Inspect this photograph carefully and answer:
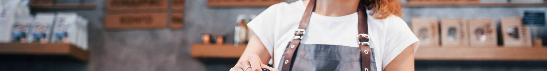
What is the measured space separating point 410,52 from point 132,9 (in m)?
2.27

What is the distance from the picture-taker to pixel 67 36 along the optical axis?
7.90 ft

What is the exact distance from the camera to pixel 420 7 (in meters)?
2.52

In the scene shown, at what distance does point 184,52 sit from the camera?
104 inches

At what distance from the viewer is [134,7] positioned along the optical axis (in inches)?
109

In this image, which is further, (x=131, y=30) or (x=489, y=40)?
(x=131, y=30)

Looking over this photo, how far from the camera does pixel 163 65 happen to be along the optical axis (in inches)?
104

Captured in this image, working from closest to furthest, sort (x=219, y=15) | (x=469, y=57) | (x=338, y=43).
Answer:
(x=338, y=43), (x=469, y=57), (x=219, y=15)

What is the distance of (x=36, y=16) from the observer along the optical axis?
8.29 ft

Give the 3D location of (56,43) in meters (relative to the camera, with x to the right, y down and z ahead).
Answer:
(-1.27, 0.05, 2.35)

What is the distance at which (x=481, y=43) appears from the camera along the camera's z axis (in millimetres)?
2182

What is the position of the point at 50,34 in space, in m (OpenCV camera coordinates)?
(-1.36, -0.01, 2.44)

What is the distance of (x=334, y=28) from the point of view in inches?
37.9

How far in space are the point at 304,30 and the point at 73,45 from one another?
195 cm

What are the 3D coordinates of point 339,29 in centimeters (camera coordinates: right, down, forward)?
(16, -1, 96)

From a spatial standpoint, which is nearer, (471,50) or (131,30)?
(471,50)

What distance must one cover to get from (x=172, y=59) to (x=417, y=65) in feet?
5.17

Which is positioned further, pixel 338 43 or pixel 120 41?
pixel 120 41

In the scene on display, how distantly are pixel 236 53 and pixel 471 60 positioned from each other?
1.36m

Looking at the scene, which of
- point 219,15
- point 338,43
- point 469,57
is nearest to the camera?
point 338,43

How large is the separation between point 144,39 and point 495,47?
7.01 ft

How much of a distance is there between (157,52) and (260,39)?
1.88 meters

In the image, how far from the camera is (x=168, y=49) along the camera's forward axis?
267cm
